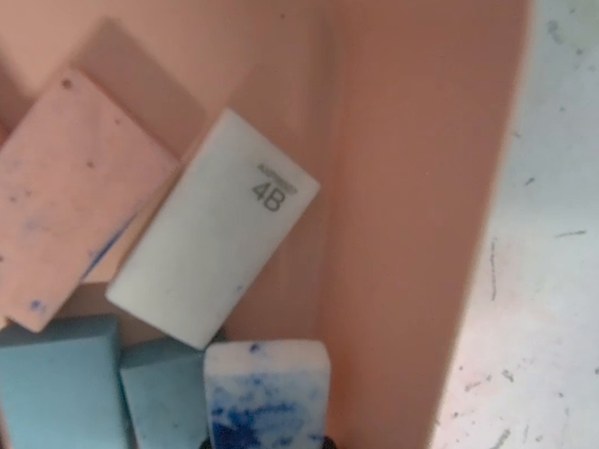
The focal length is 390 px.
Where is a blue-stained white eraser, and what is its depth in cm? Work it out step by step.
Pixel: (266, 380)
Endpoints: (210, 434), (324, 430)
Apparent size = √((324 − 210)² + (434 − 430)²) = 114 px
True size ≈ 2.3 cm
Distance from the camera = focal length × true size ÷ apparent size = 390 × 2.3 ÷ 114 = 7.9 cm
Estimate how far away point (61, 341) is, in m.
0.083
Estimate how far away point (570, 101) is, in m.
0.099
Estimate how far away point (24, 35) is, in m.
0.074
